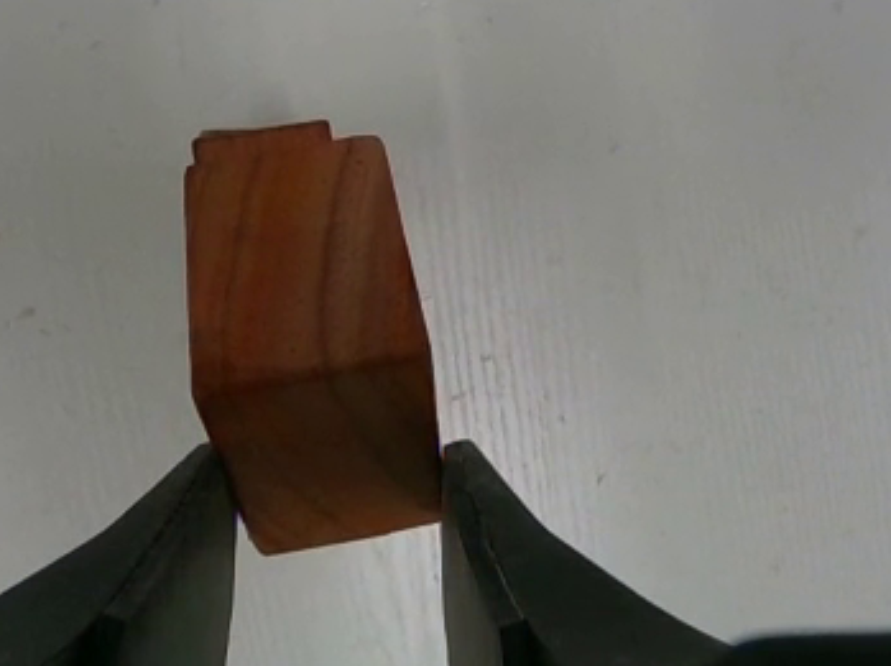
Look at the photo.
Compared with the fingertips, the reddish-brown bar sits off to the side by 0.004 m to the left.
Measured from the camera, the reddish-brown bar is 0.136 m away.
